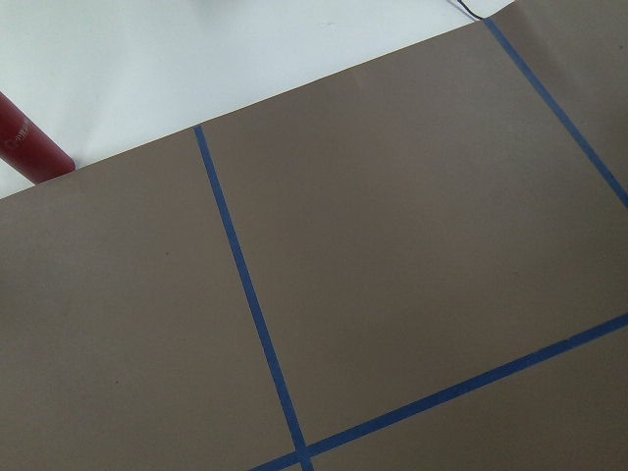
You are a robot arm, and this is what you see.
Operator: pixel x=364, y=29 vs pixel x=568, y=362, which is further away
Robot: pixel x=364, y=29
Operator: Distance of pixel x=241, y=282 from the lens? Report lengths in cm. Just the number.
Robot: 48.9
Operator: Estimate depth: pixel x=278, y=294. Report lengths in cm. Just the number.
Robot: 47.9
